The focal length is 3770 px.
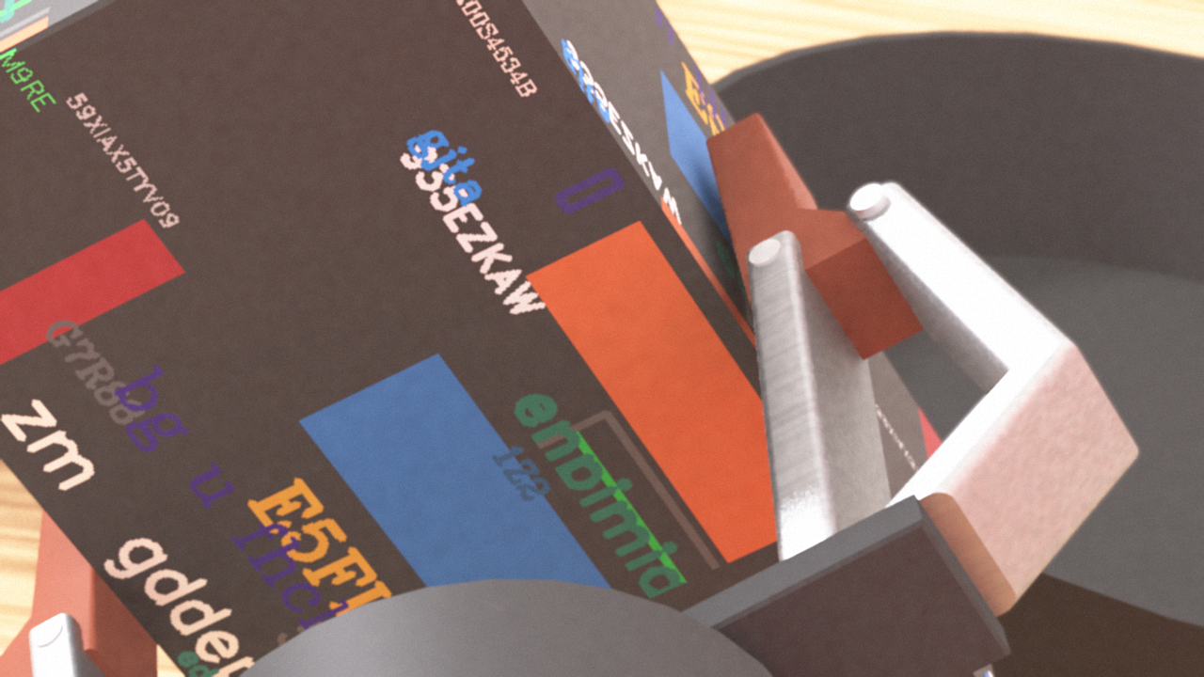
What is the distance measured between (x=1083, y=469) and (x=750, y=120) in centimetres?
9.0

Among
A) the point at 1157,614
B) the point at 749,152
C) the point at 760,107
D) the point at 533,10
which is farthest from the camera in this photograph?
the point at 760,107

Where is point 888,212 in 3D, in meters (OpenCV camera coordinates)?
(0.037, -0.016, 0.482)

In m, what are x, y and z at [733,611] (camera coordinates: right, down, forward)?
(0.015, 0.032, 0.437)

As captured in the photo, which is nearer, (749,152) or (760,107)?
(749,152)

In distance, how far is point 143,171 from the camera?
1.586 feet

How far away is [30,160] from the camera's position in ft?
1.580

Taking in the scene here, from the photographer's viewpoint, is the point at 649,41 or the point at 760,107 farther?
the point at 760,107

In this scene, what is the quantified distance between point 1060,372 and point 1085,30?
511 mm

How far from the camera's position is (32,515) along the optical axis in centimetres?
66.2

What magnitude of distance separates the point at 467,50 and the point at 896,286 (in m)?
0.064

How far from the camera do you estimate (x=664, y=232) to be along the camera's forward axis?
49.3 cm

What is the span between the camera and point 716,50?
89.1 cm

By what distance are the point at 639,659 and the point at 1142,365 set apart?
38.4 centimetres

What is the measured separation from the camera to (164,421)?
50.7cm

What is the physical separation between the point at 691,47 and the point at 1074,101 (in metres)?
0.108

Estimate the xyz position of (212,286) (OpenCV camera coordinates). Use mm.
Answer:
(-51, -7, 495)

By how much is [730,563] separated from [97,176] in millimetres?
107

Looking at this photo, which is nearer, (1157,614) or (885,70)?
(1157,614)

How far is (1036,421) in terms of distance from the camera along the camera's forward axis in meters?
0.444

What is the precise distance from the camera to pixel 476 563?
525 mm

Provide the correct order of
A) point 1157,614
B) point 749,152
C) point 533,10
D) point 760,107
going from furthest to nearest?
point 760,107 → point 1157,614 → point 749,152 → point 533,10

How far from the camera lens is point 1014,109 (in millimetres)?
817
